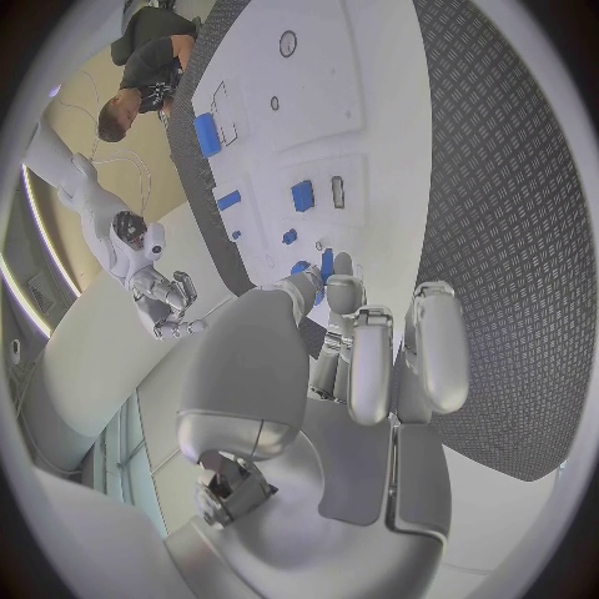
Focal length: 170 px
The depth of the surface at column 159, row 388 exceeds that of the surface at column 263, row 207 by 0.769 m.
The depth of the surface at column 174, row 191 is 0.971 m.
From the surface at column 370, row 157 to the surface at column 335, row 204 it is 0.049 m.
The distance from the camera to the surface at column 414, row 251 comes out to 0.123 m.
